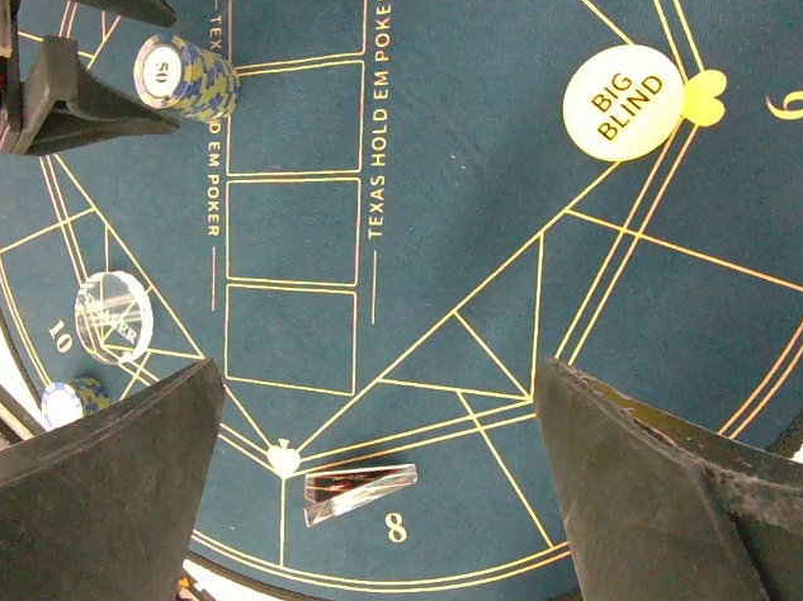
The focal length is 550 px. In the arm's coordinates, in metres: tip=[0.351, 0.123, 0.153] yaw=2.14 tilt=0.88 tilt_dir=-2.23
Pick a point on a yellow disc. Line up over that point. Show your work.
Yellow disc: pixel (626, 86)
Going straight down, the gripper lands at: (486, 320)
Error right in the picture ≈ 0.064 m
Error up in the picture ≈ 0.107 m
Picture right, in the arm's axes = (cos(yaw), sin(yaw)) = (cos(2.14), sin(2.14)) = (-0.539, 0.842)
Picture up, in the arm's axes = (-sin(yaw), cos(yaw)) = (-0.842, -0.539)
Move = error right × picture right + error up × picture up = 0.064 × (-0.539, 0.842) + 0.107 × (-0.842, -0.539) = (-0.125, -0.004) m
New position = tip + move = (0.351, 0.123) + (-0.125, -0.004) = (0.226, 0.119) m
Length of the move = √((-0.125)² + (-0.004)²) = 0.125 m
Already lined up (within 0.02 m)? 0.125 ≥ 0.02, so no
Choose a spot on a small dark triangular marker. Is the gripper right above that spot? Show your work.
Small dark triangular marker: pixel (339, 490)
Going straight down, the gripper lands at: (486, 320)
Error right in the picture ≈ -0.072 m
Error up in the picture ≈ -0.090 m
Picture right, in the arm's axes = (cos(yaw), sin(yaw)) = (cos(2.14), sin(2.14)) = (-0.539, 0.842)
Picture up, in the arm's axes = (-sin(yaw), cos(yaw)) = (-0.842, -0.539)
Move = error right × picture right + error up × picture up = -0.072 × (-0.539, 0.842) + (-0.090) × (-0.842, -0.539) = (0.115, -0.012) m
New position = tip + move = (0.351, 0.123) + (0.115, -0.012) = (0.466, 0.111) m
Length of the move = √(0.115² + (-0.012)²) = 0.116 m
Lined up (within 0.02 m)? 0.116 ≥ 0.02, so no
